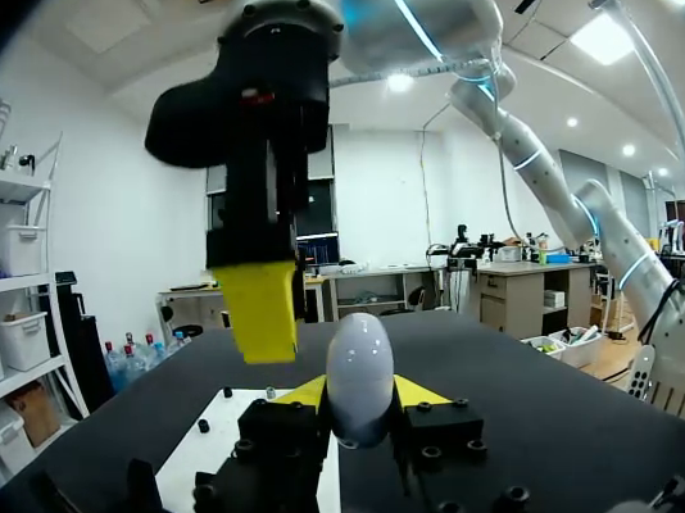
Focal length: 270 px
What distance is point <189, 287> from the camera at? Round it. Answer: It's about 94 in away.
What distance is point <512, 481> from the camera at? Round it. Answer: It's about 4 in away.
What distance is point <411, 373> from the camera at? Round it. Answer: It's about 13 in away.
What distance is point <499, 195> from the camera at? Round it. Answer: It's about 105 in away.
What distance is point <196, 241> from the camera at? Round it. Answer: It's about 111 in away.
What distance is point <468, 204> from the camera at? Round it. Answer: It's about 106 in away.
